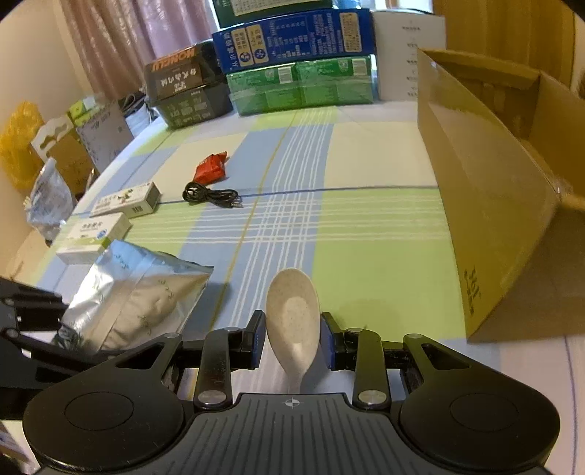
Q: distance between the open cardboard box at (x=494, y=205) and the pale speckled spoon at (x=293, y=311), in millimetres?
132
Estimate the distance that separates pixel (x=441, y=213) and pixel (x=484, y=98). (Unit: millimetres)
228
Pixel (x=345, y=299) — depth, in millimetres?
206
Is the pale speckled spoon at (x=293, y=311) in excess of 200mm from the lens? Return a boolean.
false
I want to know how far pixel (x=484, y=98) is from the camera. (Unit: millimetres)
275
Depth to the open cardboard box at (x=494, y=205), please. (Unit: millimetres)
124
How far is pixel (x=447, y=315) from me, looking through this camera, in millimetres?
178
